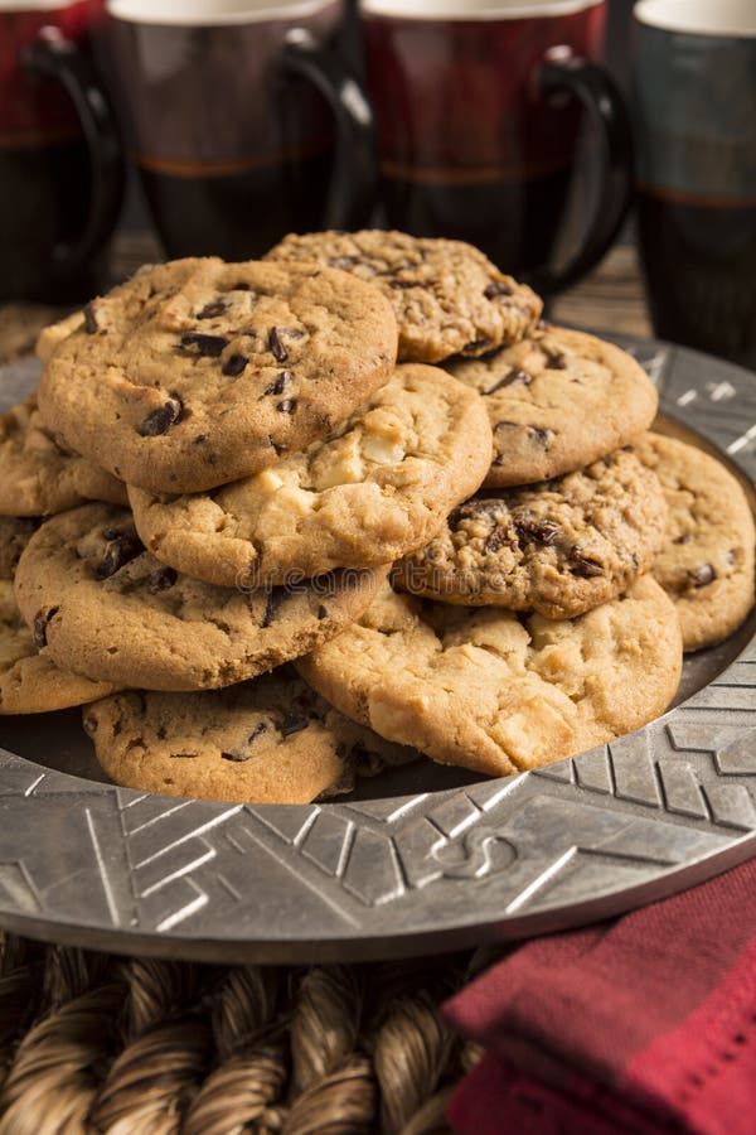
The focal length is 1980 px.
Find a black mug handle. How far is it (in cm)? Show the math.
Pixel: (96, 138)
Edge pixels: (58, 29), (98, 251)
Apparent span = sqrt((98 - 58)^2 + (251 - 29)^2) = 226 px
Physical span ≈ 7.5 cm
Distance from the camera = focal length * physical span / apparent span = 1980 * 7.5 / 226 = 65.7 cm
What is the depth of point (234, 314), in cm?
47.9
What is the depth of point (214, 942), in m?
0.397
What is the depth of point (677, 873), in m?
0.410
